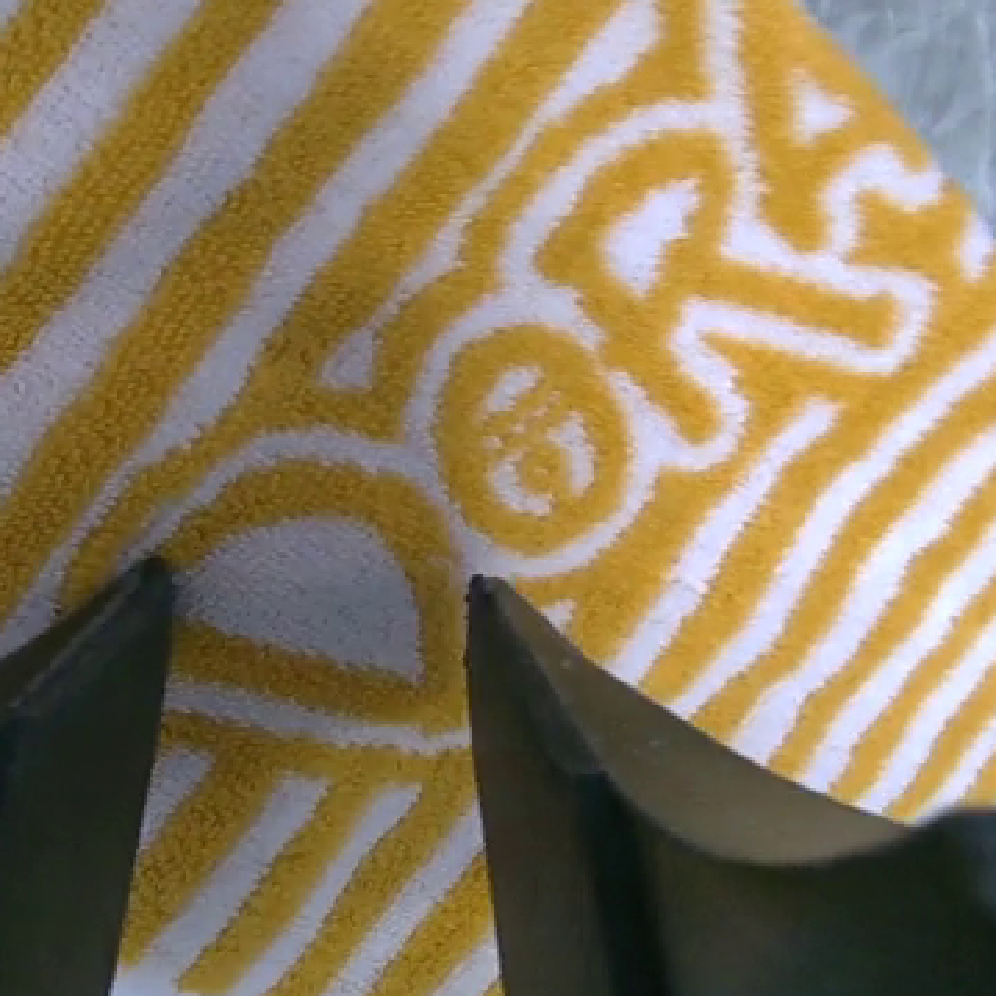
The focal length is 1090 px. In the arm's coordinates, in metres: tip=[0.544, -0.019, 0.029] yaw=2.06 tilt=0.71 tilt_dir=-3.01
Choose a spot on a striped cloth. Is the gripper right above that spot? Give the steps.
Striped cloth: pixel (325, 198)
Going straight down, the gripper lands at: (301, 579)
Gap right in the picture ~ 0.002 m
Gap up in the picture ~ 0.053 m
Picture right, in the arm's axes = (cos(yaw), sin(yaw)) = (cos(2.06), sin(2.06)) = (-0.470, 0.883)
Picture up, in the arm's axes = (-sin(yaw), cos(yaw)) = (-0.883, -0.470)
Move = gap right * picture right + gap up * picture up = 0.002 * (-0.470, 0.883) + 0.053 * (-0.883, -0.470) = (-0.048, -0.023) m
New position = tip + move = (0.544, -0.019) + (-0.048, -0.023) = (0.496, -0.042) m
Distance to move = sqrt((-0.048)**2 + (-0.023)**2) = 0.053 m
Lined up (within 0.02 m)? 0.053 >= 0.02, so no
